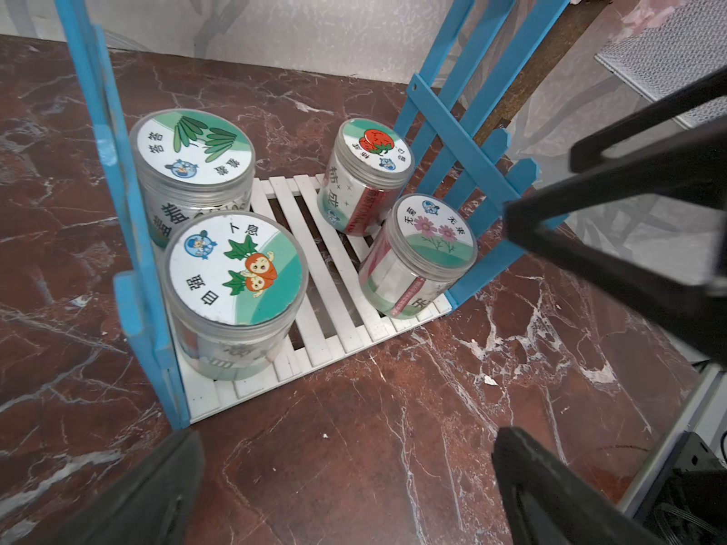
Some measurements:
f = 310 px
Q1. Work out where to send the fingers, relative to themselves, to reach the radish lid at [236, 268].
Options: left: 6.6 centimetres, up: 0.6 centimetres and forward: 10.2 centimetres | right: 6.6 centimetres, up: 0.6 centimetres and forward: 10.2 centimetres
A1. left: 6.6 centimetres, up: 0.6 centimetres and forward: 10.2 centimetres

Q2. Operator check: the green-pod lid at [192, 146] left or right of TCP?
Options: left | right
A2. left

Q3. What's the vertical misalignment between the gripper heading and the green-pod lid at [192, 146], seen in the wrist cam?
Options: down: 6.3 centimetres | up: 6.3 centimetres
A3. up: 6.3 centimetres

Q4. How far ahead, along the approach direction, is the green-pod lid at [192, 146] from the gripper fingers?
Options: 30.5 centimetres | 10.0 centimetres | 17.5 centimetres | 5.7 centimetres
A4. 17.5 centimetres

